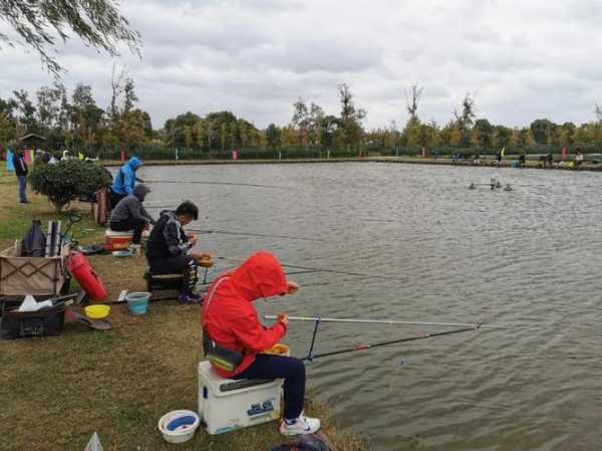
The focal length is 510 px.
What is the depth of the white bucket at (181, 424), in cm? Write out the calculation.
Edges: (157, 425), (199, 425)
True size ≈ 27.8 cm
Apparent size = 199 - 157 = 42 px
Distance = focal length × true size / apparent size = 510 × 27.8 / 42 = 337.6 cm
